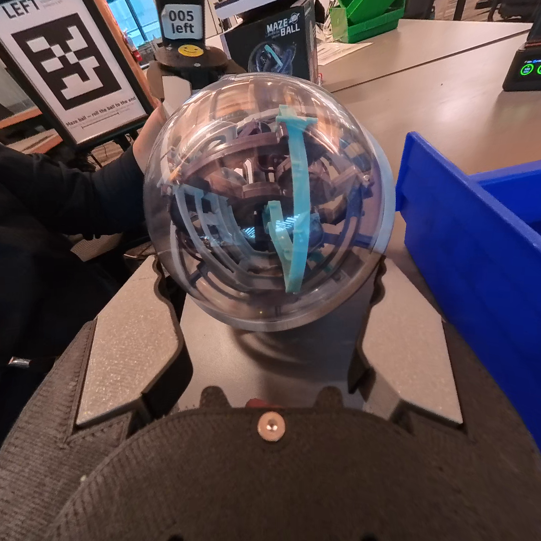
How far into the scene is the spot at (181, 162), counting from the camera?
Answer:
It's about 10.5 cm away.
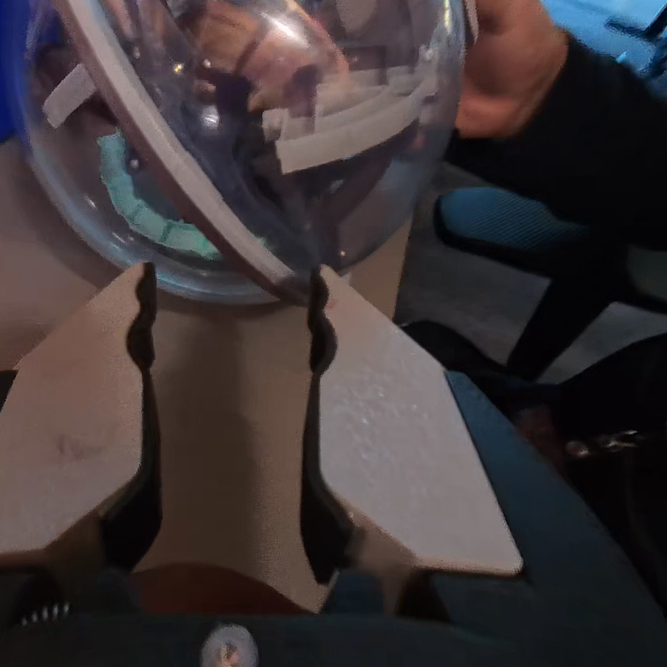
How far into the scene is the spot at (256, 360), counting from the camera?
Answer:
It's about 21.0 cm away.
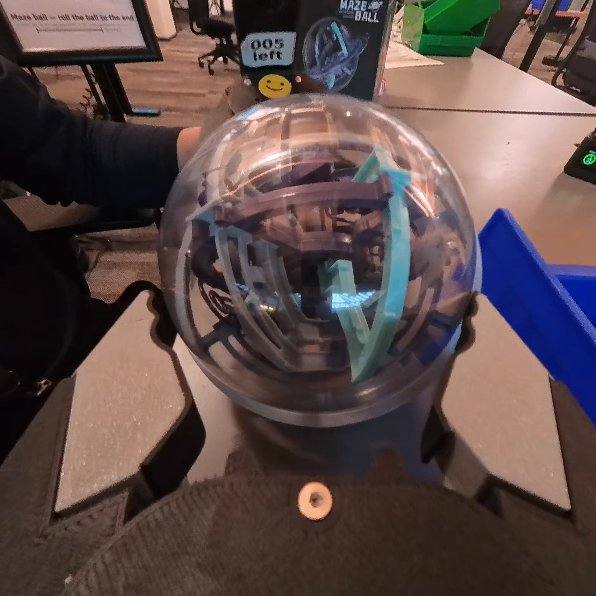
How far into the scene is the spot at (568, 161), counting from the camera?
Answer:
It's about 40.4 cm away.
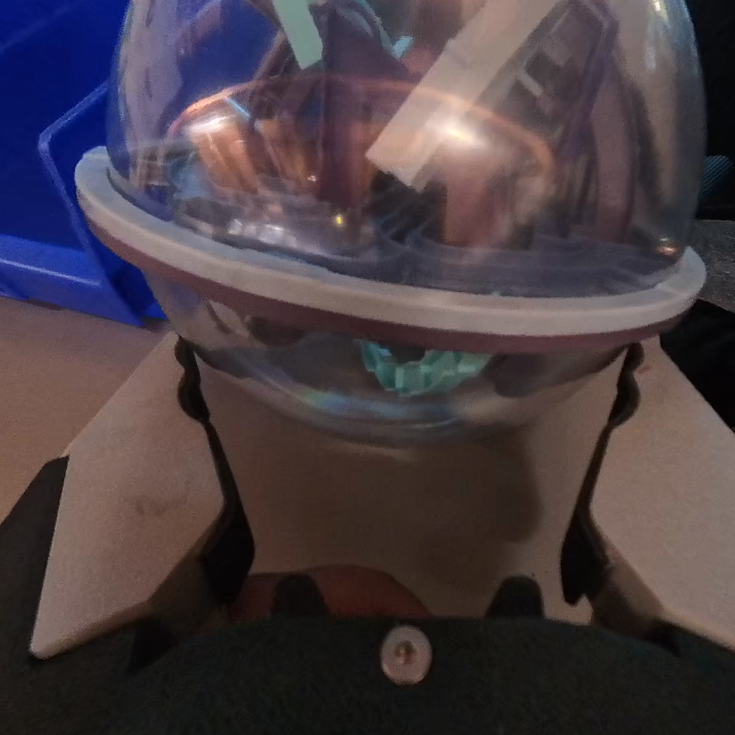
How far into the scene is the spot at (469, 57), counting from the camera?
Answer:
It's about 6.5 cm away.
